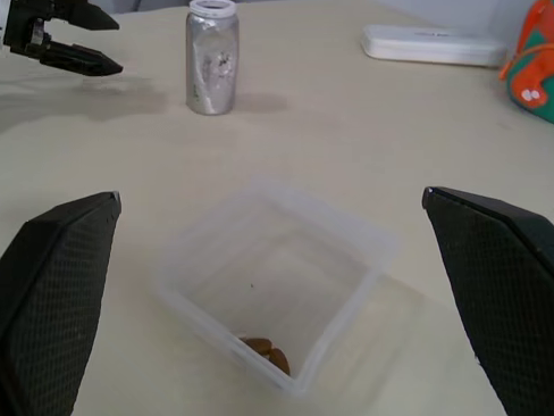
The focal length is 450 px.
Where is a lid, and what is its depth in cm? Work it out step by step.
Location: (207, 7)
Edge pixels: (190, 7), (235, 7)
Apparent size = 235 − 190 = 45 px
Actual size ≈ 4.1 cm
Depth = focal length × actual size ÷ apparent size = 450 × 4.1 ÷ 45 = 41.0 cm
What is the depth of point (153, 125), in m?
0.45
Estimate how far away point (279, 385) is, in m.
0.23
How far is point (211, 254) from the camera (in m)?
0.30
